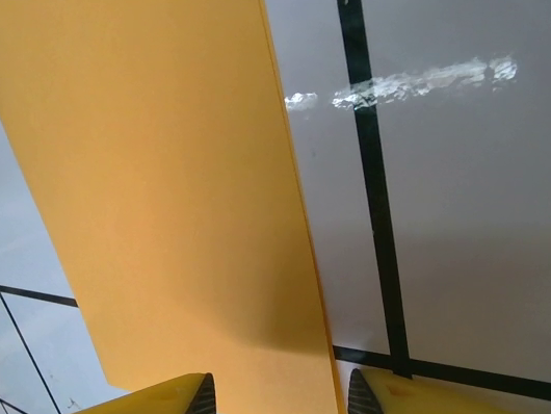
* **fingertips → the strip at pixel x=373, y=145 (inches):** 2
